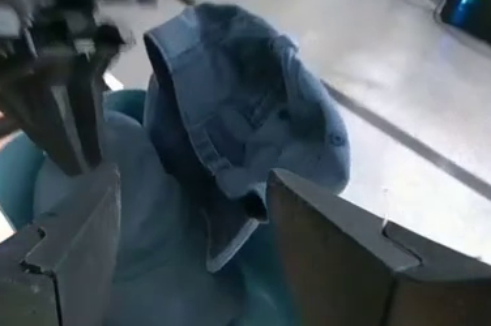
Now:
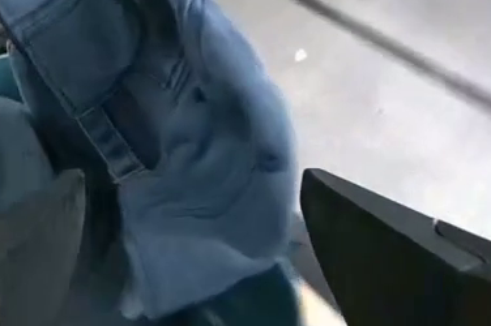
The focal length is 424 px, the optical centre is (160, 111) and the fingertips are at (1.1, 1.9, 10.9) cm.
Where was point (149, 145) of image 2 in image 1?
[236, 150]
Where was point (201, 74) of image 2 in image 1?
[295, 98]
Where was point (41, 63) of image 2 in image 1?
[178, 88]
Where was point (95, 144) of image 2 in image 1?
[196, 149]
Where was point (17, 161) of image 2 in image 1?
[139, 158]
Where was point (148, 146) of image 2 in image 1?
[234, 151]
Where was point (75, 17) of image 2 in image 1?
[202, 62]
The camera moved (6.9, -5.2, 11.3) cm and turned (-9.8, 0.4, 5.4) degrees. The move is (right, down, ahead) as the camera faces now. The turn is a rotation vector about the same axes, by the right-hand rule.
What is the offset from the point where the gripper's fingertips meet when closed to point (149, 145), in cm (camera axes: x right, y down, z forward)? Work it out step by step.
Same point in image 1: (236, 150)
Lens distortion: small
Without the rotation = (236, 150) rotated by (9.8, -0.4, -5.4) degrees = (233, 70)
Shift in x = 233 − 149 = 84 px
Pixels from centre = 233 − 160 = 73 px
Depth = (focal length × move right − pixels from centre × move ahead) / shift = (424 × 6.9 − 73 × 11.3) / 84 = (2925.6 − 824.9) / 84 = 2100.7 / 84 = 25.0 cm
Right of the camera = (x − centre x) × depth / focal length = (149 − 160) × 25.0 / 424 = -0.6 cm
Down from the camera = (y − centre y) × depth / focal length = (145 − 111) × 25.0 / 424 = 2.0 cm
From the fingertips = (right, down, depth) − fingertips = (-0.6, 2.0, 25.0) − (1.1, 1.9, 10.9) = (-1.7, 0.1, 14.1) cm
Would closing now pinch that exact spot? no
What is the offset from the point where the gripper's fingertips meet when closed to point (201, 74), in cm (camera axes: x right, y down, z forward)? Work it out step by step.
Same point in image 1: (295, 98)
Lens distortion: small
Without the rotation = (295, 98) rotated by (9.8, -0.4, -5.4) degrees = (289, 12)
Shift in x = 289 − 201 = 88 px
Pixels from centre = 289 − 160 = 129 px
Depth = (focal length × move right − pixels from centre × move ahead) / shift = (424 × 6.9 − 129 × 11.3) / 88 = (2925.6 − 1457.7) / 88 = 1467.9 / 88 = 16.7 cm
Right of the camera = (x − centre x) × depth / focal length = (201 − 160) × 16.7 / 424 = 1.6 cm
Down from the camera = (y − centre y) × depth / focal length = (74 − 111) × 16.7 / 424 = -1.5 cm
From the fingertips = (right, down, depth) − fingertips = (1.6, -1.5, 16.7) − (1.1, 1.9, 10.9) = (0.5, -3.4, 5.8) cm
Would closing now pinch that exact spot? no
